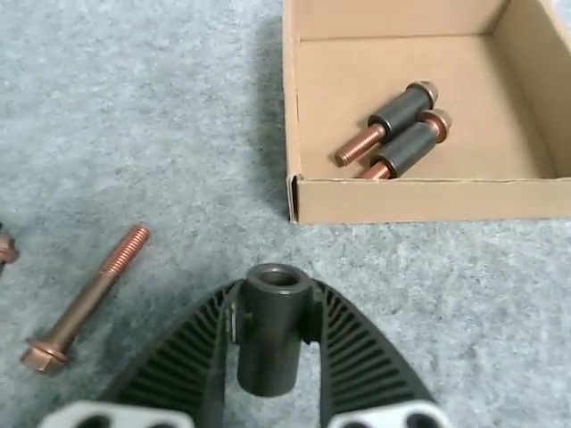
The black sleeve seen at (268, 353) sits 0.12 m from the camera.
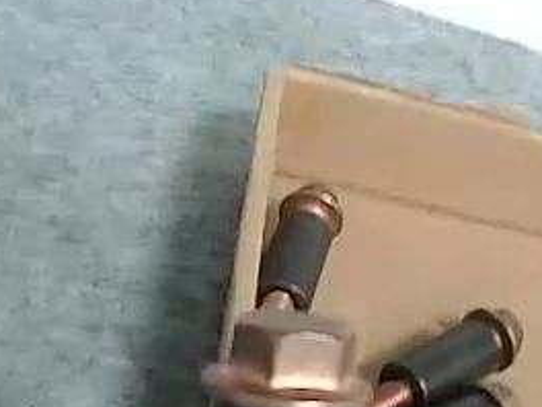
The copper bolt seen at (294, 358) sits 0.12 m from the camera.
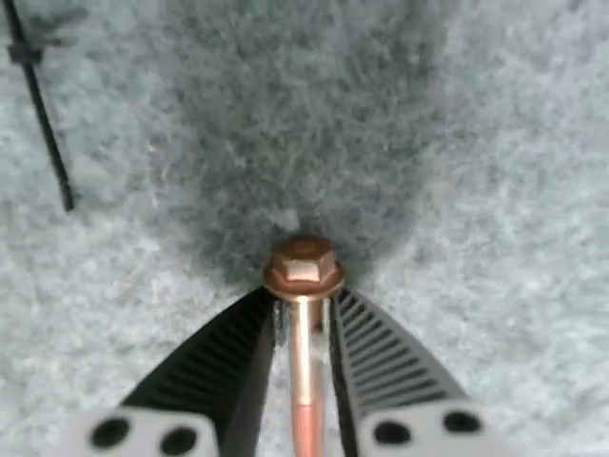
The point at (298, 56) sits 0.10 m from the camera.
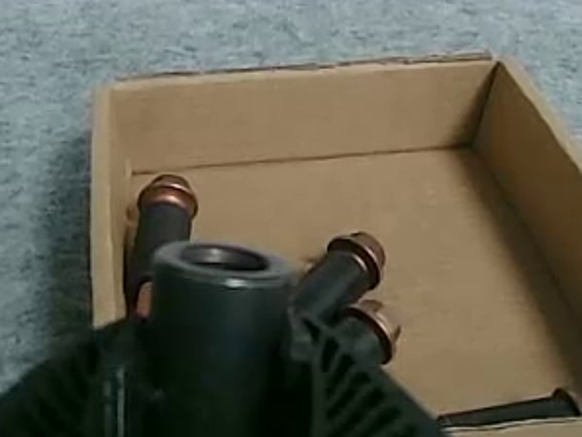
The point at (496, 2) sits 0.45 m from the camera.
